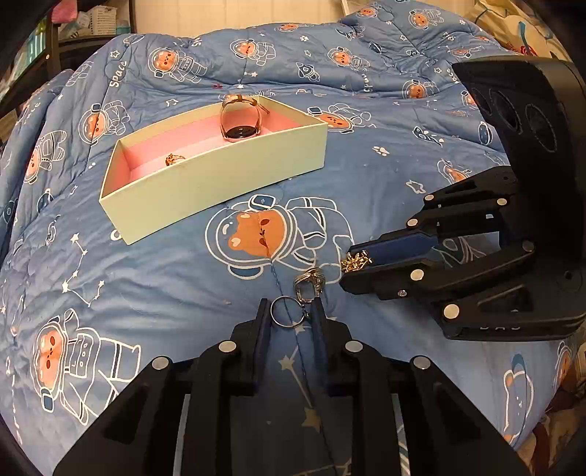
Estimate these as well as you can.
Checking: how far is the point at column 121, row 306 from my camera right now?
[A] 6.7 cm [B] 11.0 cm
[B]
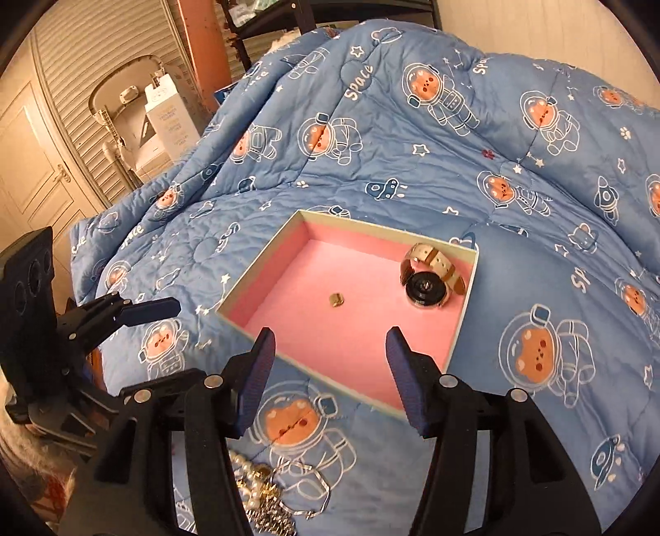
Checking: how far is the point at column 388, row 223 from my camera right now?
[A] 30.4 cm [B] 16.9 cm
[A]
